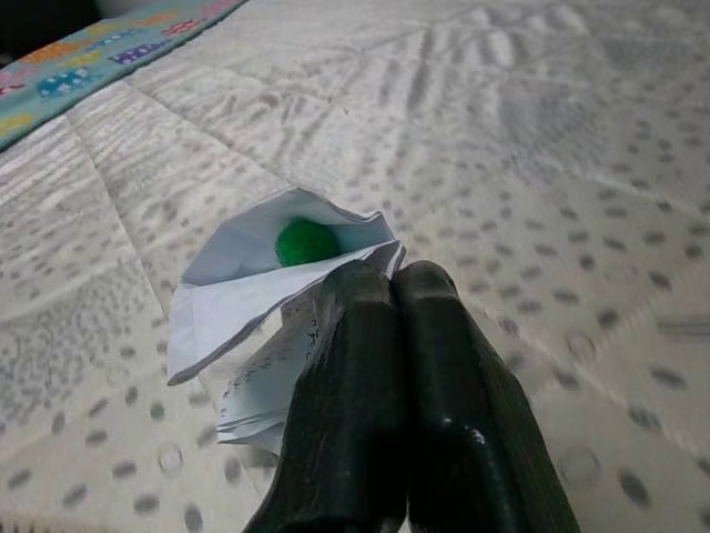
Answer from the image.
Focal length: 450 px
How far away does pixel (412, 342) sit from the point where this was shot in centimetres? Answer in a sentence.
Answer: It's about 7.1 cm away.
How far away does pixel (34, 258) sit from the point where this was shot in centimetres? Answer in a sentence.
Answer: It's about 30.1 cm away.
How far away does the crumpled white paper at pixel (250, 301) sit from the point where this was shot in centimetres? Answer in a sentence.
Answer: It's about 13.0 cm away.
How far away does pixel (700, 366) sit from the point where this was shot in centimetres? Answer in a sentence.
Answer: It's about 14.0 cm away.
How far away does pixel (260, 174) sit from the point where this was shot in centimetres? Answer in a sentence.
Answer: It's about 31.6 cm away.
